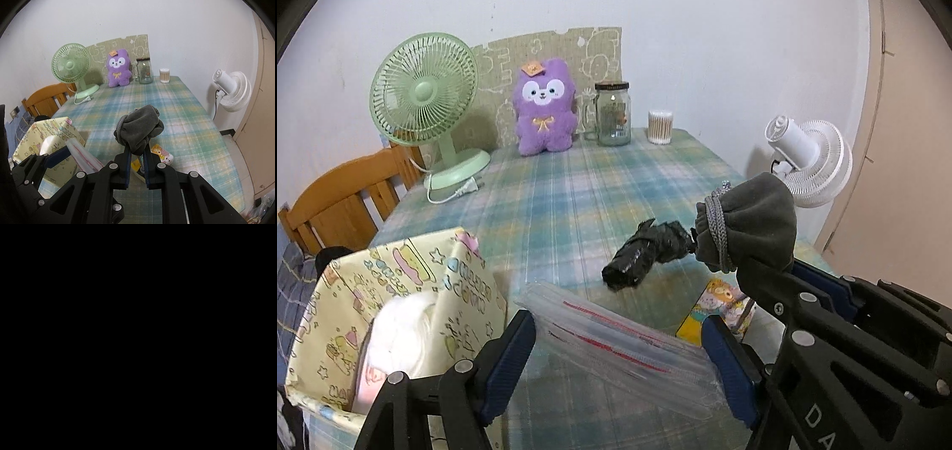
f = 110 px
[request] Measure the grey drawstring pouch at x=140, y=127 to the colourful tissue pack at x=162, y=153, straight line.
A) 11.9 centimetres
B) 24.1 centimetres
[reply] A
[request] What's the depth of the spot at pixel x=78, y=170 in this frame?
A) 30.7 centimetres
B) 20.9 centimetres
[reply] B
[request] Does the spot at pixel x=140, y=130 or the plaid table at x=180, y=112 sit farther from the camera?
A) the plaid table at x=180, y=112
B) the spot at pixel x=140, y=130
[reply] A
